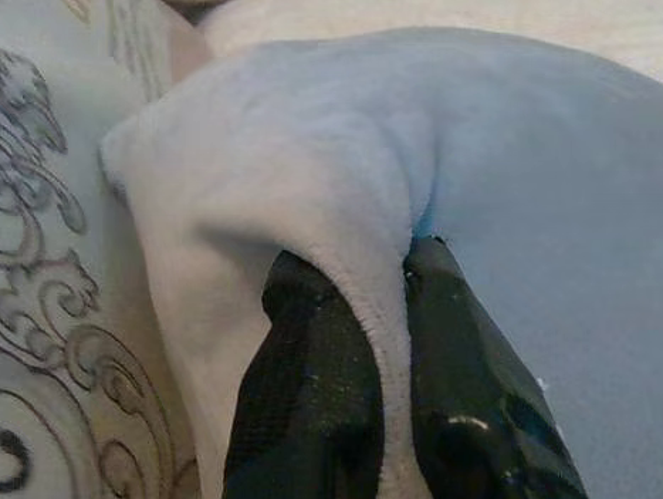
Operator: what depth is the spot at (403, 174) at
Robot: 3.8 inches.
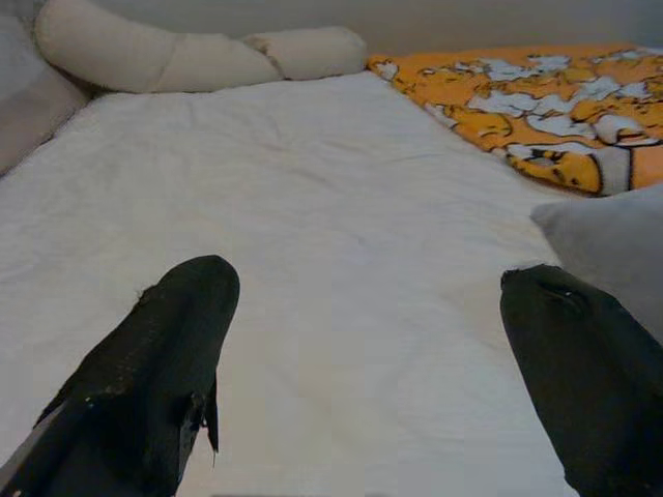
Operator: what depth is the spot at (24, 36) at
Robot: 32.3 inches.
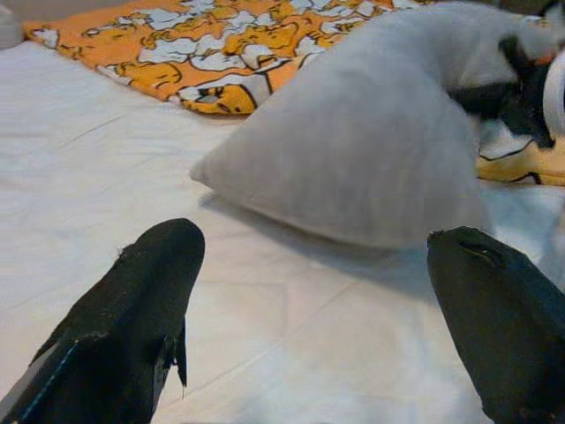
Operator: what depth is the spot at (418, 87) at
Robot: 11.6 inches.
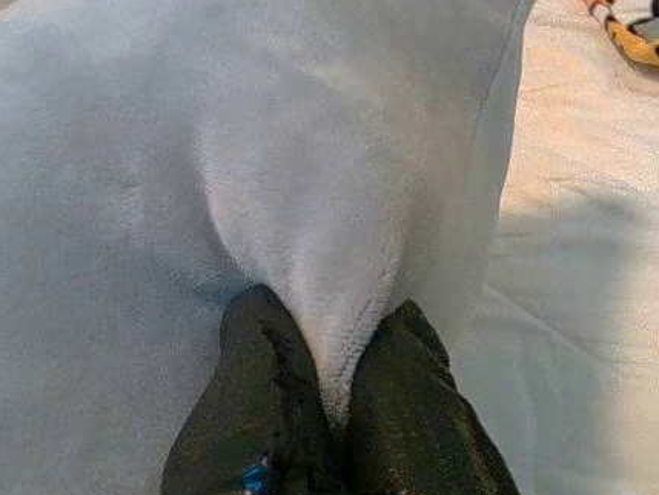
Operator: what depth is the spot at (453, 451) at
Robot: 2.6 inches.
